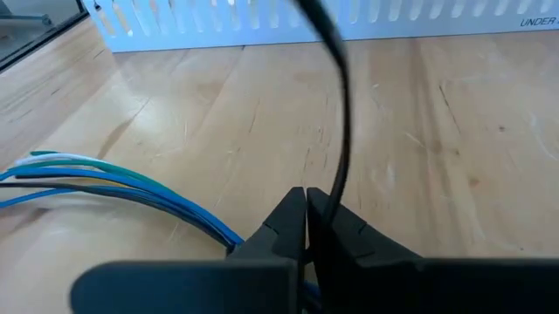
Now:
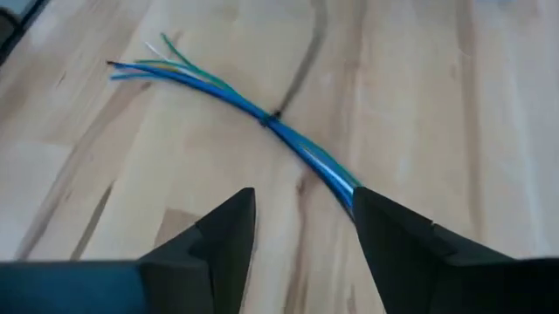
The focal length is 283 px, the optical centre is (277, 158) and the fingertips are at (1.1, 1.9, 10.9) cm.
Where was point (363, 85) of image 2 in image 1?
[469, 184]
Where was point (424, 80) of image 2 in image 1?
out of view
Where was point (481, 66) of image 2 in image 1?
out of view
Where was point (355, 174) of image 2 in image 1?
out of view
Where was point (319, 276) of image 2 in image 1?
out of view
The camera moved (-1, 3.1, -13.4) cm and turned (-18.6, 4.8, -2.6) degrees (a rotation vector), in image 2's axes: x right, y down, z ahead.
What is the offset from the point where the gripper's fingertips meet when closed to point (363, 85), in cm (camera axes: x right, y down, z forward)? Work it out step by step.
Same point in image 1: (469, 184)
Lens distortion: small
Without the rotation = (469, 184) rotated by (18.6, -4.8, 2.6) degrees = (440, 100)
Shift in x = 440 − 363 = 77 px
Pixels from centre = 440 − 277 = 163 px
Depth = (focal length × move right − pixels from centre × move ahead) / shift = (283 × (-1) − 163 × (-13.4)) / 77 = (-283 − (-2184.2)) / 77 = 1901.2 / 77 = 24.7 cm
Right of the camera = (x − centre x) × depth / focal length = (363 − 277) × 24.7 / 283 = 7.5 cm
Down from the camera = (y − centre y) × depth / focal length = (85 − 158) × 24.7 / 283 = -6.4 cm
From the fingertips = (right, down, depth) − fingertips = (7.5, -6.4, 24.7) − (1.1, 1.9, 10.9) = (6.4, -8.3, 13.8) cm
If I closed now, would that point be between the fingertips? no
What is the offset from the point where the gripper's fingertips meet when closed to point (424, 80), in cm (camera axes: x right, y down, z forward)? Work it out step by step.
Same point in image 1: out of view, so can't triangulate
Estimated depth ≈ 25.4 cm
Right of the camera ≈ 13.4 cm
Down from the camera ≈ -7.0 cm
From the fingertips = (right, down, depth) − fingertips = (13.4, -7.0, 25.4) − (1.1, 1.9, 10.9) = (12.3, -8.9, 14.5) cm
If I closed now, would that point be between the fingertips? no
